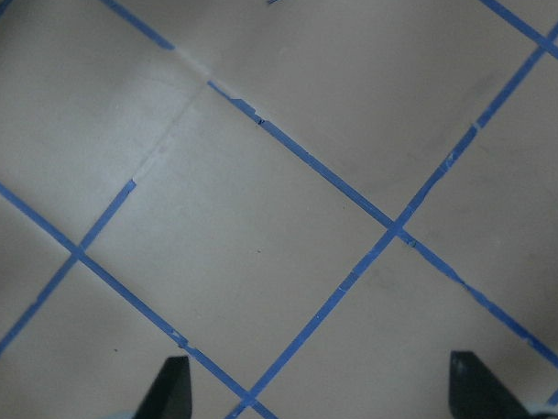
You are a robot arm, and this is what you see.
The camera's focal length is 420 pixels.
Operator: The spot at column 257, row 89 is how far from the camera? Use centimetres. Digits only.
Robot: 44.5
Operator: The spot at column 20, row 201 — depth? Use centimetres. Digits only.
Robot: 47.4
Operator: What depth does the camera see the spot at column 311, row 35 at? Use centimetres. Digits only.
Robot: 43.8
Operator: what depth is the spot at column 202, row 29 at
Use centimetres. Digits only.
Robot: 44.9
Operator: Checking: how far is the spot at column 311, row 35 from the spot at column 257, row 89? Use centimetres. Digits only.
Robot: 7.9
